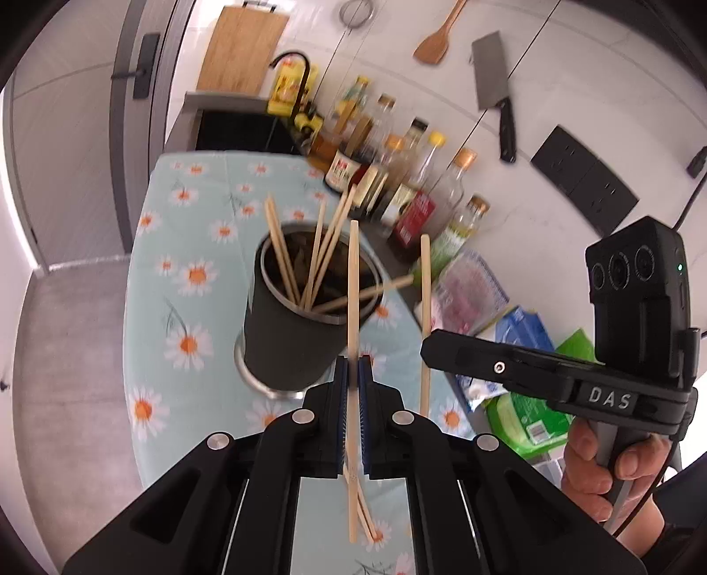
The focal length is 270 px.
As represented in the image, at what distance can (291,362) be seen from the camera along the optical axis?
0.228 m

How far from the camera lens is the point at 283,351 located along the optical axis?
21.5 cm

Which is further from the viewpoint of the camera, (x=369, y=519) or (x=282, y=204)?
(x=282, y=204)

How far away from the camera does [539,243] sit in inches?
13.86

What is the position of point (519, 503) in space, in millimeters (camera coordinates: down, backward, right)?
(55, -46, 43)

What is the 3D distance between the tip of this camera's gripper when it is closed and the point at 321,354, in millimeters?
95

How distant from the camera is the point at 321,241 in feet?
0.820

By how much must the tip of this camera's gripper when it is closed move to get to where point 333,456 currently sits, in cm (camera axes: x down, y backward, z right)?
(1.1, 6.3, -0.6)

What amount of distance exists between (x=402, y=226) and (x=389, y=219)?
34 mm

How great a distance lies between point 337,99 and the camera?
2.540ft

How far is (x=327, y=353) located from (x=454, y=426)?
0.851 feet

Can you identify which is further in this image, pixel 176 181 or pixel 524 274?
pixel 176 181

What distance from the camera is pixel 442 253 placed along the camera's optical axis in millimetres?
454

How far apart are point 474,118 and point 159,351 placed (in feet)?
2.041

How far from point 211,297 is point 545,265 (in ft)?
1.604

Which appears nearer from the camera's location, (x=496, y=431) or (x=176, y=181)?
(x=496, y=431)

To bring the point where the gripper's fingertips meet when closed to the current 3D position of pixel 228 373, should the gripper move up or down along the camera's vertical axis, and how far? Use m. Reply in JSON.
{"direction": "down", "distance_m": 0.054}

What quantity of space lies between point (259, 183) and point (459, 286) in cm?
44.6

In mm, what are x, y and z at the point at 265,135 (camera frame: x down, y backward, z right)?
(-635, -902, -355)

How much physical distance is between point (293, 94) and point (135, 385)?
1043mm

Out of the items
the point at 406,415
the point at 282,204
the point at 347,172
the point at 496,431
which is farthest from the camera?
the point at 347,172

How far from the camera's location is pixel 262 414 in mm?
269

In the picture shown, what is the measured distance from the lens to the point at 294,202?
52.8 cm

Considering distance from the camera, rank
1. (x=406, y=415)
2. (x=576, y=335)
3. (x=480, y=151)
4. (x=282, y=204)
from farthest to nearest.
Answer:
(x=282, y=204) > (x=480, y=151) > (x=576, y=335) > (x=406, y=415)

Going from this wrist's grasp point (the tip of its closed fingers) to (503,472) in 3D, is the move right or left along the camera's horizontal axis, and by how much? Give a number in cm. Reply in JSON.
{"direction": "right", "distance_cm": 3.8}

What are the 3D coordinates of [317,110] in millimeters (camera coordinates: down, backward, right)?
(-739, -900, -153)

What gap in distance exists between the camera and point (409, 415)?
0.260ft
